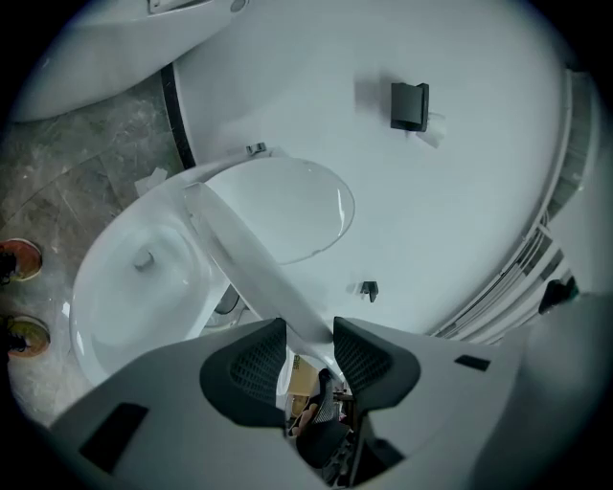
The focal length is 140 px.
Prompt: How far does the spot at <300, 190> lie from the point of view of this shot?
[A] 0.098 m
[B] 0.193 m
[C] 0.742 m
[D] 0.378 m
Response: [D] 0.378 m

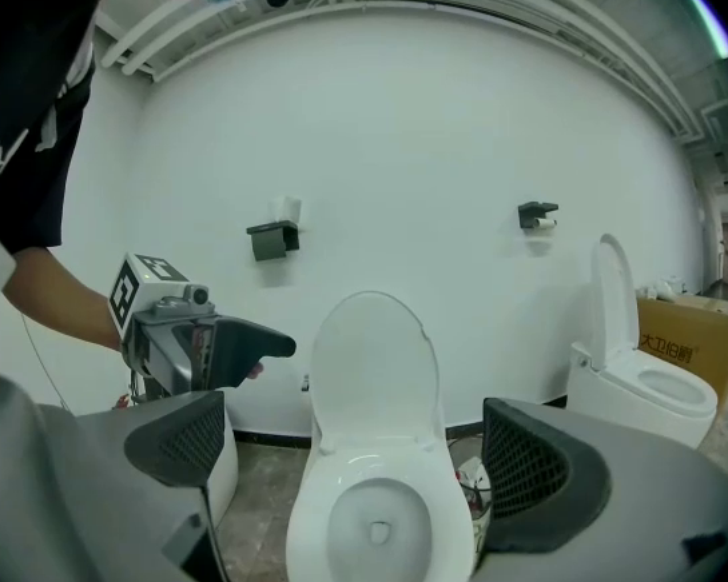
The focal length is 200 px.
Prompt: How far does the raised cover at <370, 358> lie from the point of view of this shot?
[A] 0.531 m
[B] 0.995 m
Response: [A] 0.531 m

